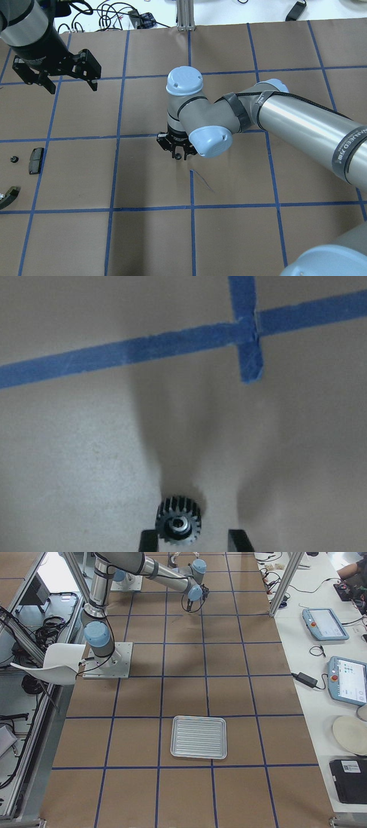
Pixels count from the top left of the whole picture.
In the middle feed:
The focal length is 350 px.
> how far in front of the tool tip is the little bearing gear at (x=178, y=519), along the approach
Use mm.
6 mm.
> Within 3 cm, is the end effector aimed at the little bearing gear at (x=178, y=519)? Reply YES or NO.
YES.
